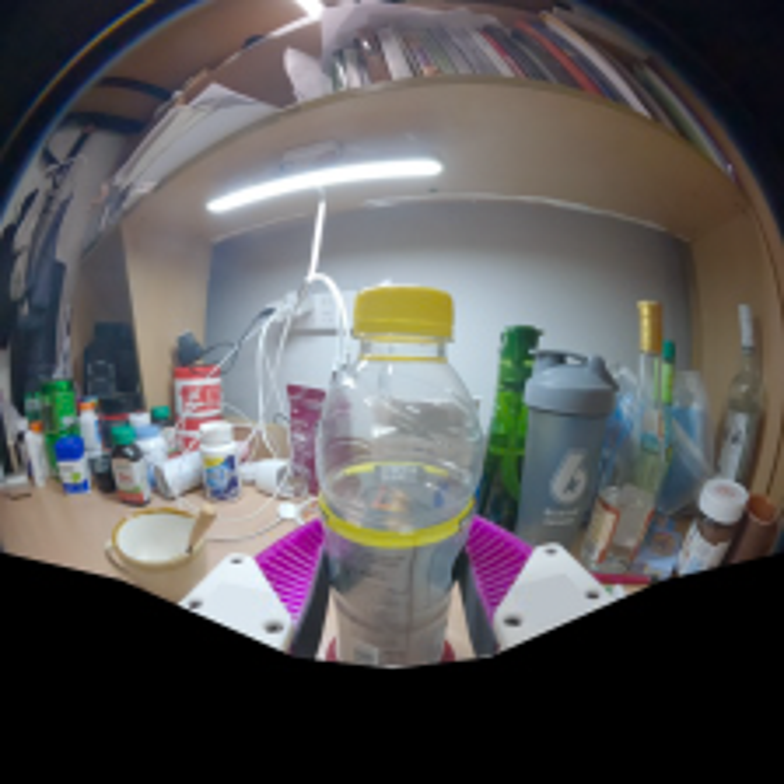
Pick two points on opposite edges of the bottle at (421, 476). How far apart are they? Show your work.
Physical size ≈ 4.9 cm
Edge pixels: (320, 476), (477, 476)
Size in pixels = 477 - 320 = 157 px
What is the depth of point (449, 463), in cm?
8.5
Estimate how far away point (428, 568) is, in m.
0.091
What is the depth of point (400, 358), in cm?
8.9
